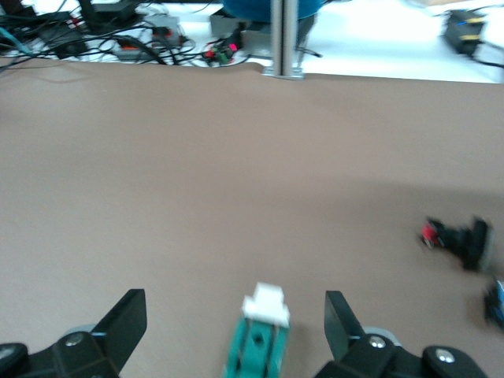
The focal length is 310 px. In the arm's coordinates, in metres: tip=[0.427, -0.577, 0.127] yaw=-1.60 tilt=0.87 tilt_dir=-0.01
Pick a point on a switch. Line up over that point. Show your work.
Switch: pixel (257, 341)
Spot straight below the gripper: (245, 359)
Error right in the picture: about 0.010 m
Error up in the picture: about 0.013 m
Picture right, in the arm's axes = (cos(yaw), sin(yaw)) = (cos(-1.60), sin(-1.60)) = (-0.029, -1.000)
Picture up, in the arm's axes = (-sin(yaw), cos(yaw)) = (1.000, -0.029)
Move = error right * picture right + error up * picture up = 0.010 * (-0.029, -1.000) + 0.013 * (1.000, -0.029) = (0.013, -0.010) m
New position = tip + move = (0.427, -0.577) + (0.013, -0.010) = (0.440, -0.587) m
Distance to move = sqrt(0.013^2 + (-0.010)^2) = 0.016 m
Lined up before the move (within 0.02 m)? 0.016 < 0.02, so yes
